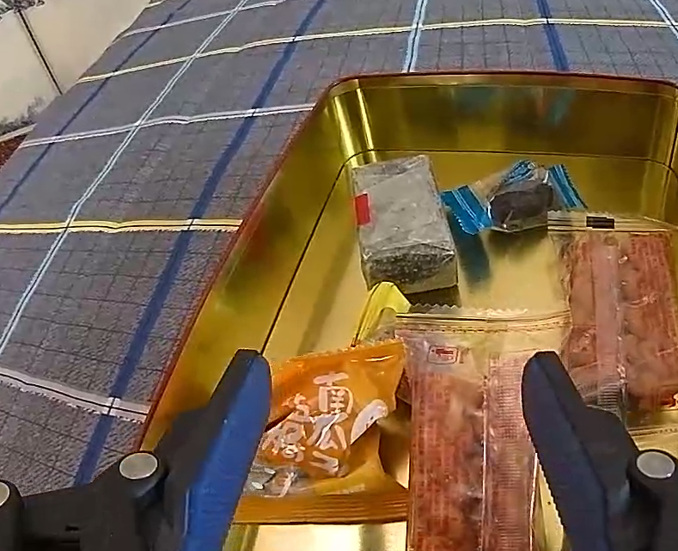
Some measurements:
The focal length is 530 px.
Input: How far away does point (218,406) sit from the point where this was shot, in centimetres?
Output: 9.6 cm
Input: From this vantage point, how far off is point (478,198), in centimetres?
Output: 22.0 cm
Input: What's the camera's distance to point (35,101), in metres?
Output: 1.169 m
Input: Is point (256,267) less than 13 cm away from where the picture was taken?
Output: no
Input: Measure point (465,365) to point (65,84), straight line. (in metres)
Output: 1.293 m
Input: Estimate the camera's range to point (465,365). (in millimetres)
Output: 160 mm
